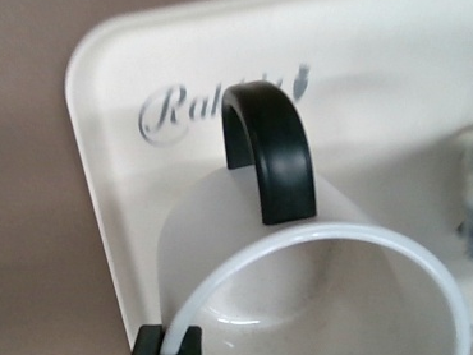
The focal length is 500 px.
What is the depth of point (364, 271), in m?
0.200
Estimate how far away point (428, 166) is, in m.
0.258
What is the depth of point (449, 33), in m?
0.239
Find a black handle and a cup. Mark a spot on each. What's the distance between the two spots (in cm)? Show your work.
Black handle: at (265, 135), depth ≈ 13.4 cm
Cup: at (318, 304), depth ≈ 22.2 cm
Difference across the image ≈ 7.6 cm
Depth difference = 22.2 - 13.4 = 8.8 cm
Straight-line distance = √(difference across the image² + depth difference²) = √(7.6² + 8.8²) = 11.6 cm
